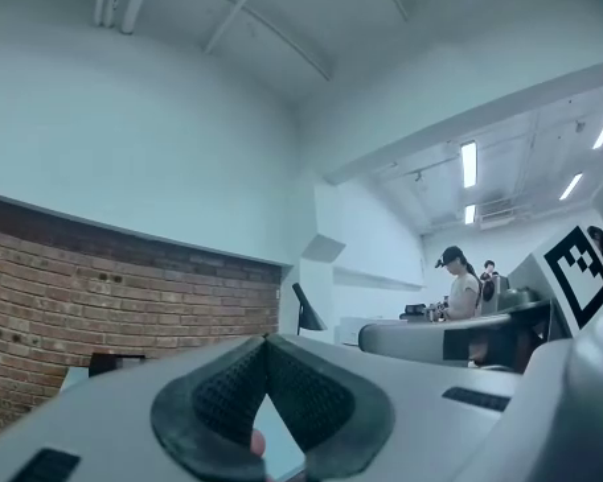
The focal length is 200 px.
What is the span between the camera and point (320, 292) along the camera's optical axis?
1.503m

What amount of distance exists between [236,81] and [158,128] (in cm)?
94.2

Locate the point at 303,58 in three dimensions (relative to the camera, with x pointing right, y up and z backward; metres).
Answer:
(0.089, 1.588, -1.399)

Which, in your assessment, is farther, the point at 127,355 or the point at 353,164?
the point at 353,164

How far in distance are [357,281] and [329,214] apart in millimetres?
1216

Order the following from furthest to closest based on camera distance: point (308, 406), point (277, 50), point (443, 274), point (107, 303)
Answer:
point (443, 274) > point (277, 50) > point (107, 303) > point (308, 406)

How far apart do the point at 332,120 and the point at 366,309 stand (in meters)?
2.148

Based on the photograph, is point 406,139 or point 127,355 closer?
point 127,355

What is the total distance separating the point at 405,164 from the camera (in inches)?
105.53

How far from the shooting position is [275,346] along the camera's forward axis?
0.315 ft

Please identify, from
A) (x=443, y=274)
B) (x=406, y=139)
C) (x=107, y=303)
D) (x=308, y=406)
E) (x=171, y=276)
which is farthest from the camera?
(x=443, y=274)

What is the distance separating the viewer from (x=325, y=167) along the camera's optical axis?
4.998 ft

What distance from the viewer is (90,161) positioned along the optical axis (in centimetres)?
54.3

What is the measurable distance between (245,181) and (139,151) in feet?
2.127

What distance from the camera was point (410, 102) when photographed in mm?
1157

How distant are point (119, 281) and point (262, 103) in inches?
68.07

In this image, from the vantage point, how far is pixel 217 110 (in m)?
1.146

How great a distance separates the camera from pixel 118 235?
0.709 metres

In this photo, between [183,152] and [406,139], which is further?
[406,139]

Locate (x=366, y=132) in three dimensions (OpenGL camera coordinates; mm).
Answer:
(494, 772, -1346)

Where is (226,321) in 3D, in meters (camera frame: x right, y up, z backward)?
(-0.428, -0.485, -1.080)

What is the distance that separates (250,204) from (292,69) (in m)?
1.393

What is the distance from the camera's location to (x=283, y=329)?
1337 mm
